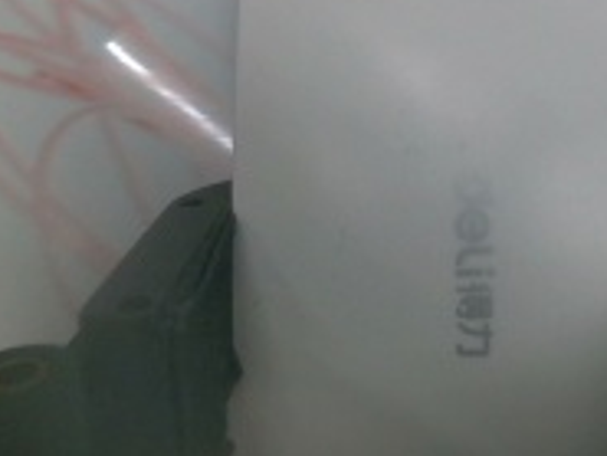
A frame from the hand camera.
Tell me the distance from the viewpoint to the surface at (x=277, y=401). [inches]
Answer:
3.4 inches
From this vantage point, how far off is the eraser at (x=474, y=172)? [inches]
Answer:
3.2 inches
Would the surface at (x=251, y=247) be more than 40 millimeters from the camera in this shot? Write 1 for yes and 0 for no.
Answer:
1
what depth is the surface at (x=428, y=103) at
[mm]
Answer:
83 millimeters
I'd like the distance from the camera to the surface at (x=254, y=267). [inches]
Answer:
3.4 inches
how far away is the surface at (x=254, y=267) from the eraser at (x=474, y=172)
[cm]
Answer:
2.9 centimeters
